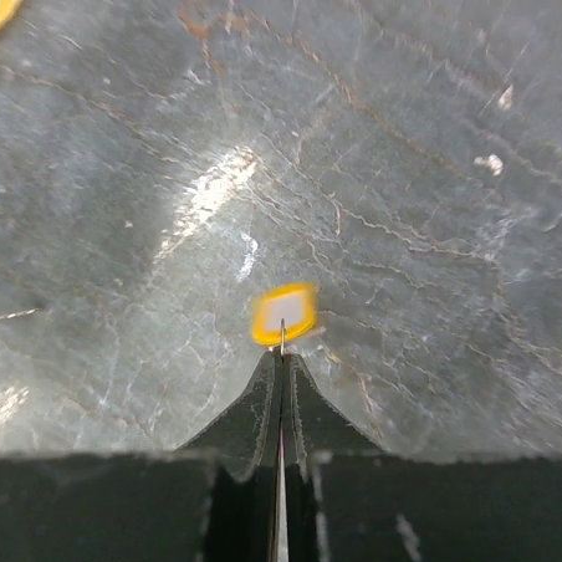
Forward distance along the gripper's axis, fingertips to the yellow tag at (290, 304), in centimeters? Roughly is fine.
Close to 5 centimeters.
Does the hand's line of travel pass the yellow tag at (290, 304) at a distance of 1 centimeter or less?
no
